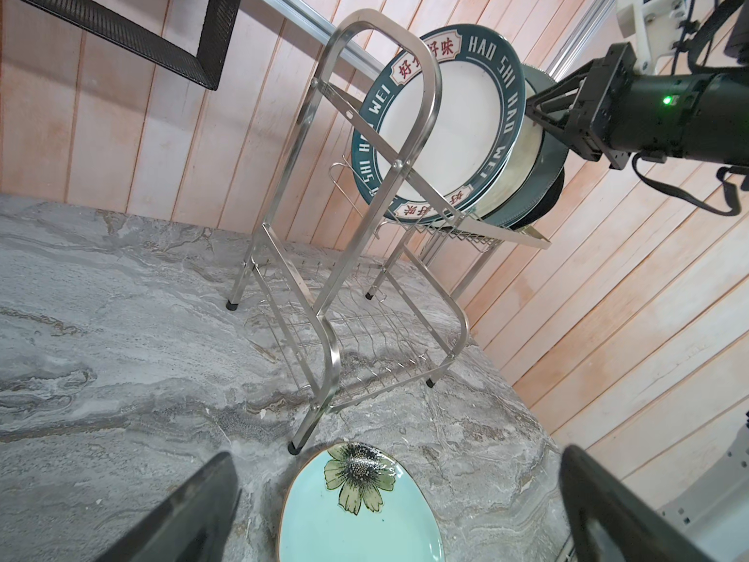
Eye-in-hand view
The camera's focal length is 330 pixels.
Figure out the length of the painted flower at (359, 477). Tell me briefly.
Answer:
Roughly 0.091 m at its longest.
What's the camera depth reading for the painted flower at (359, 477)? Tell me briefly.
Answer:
Close to 0.400 m.
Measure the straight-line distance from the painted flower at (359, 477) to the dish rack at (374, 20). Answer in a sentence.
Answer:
They're about 0.462 m apart.
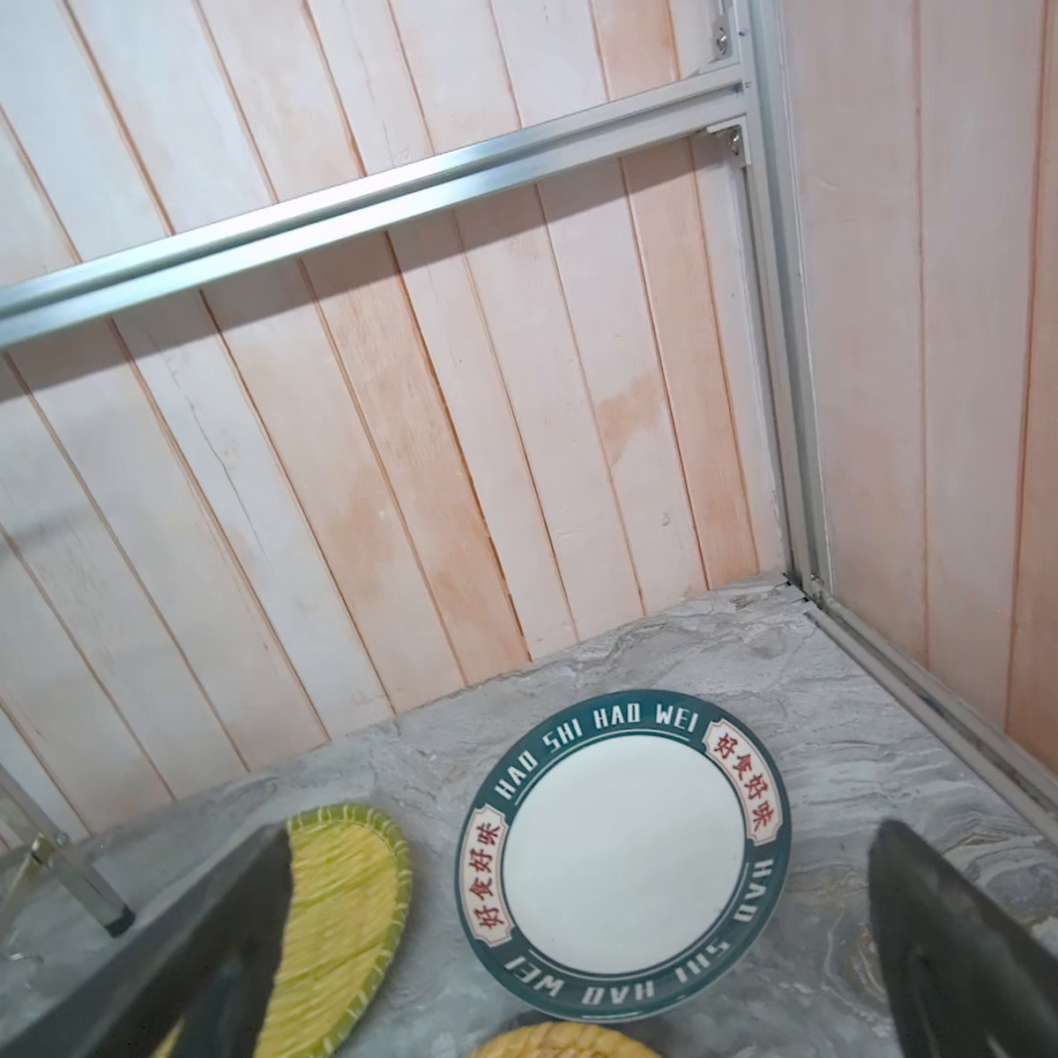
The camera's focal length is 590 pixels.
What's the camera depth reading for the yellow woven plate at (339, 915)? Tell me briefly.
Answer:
Close to 0.381 m.
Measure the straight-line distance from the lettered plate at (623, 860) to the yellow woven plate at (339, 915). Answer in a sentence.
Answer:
They're about 0.187 m apart.
